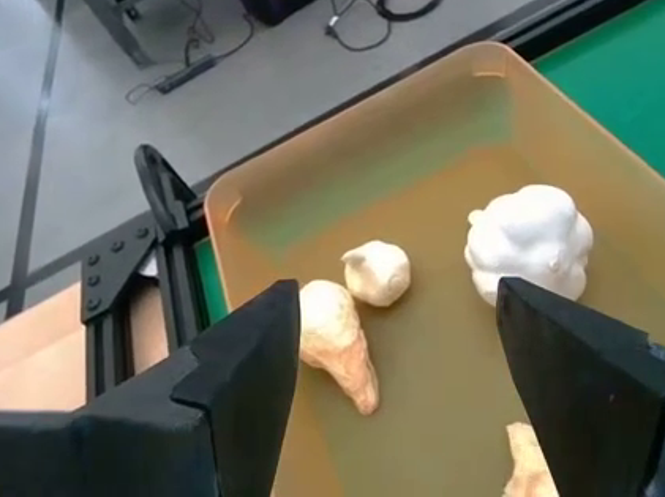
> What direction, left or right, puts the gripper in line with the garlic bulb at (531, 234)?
right
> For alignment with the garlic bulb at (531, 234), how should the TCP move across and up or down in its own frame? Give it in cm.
6.8 centimetres to the right; 2.6 centimetres down
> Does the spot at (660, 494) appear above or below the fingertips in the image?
below
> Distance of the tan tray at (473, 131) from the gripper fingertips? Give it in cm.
~22.5 centimetres
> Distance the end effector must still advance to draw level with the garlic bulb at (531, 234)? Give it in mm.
~108 millimetres
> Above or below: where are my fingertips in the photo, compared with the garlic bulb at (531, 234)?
below
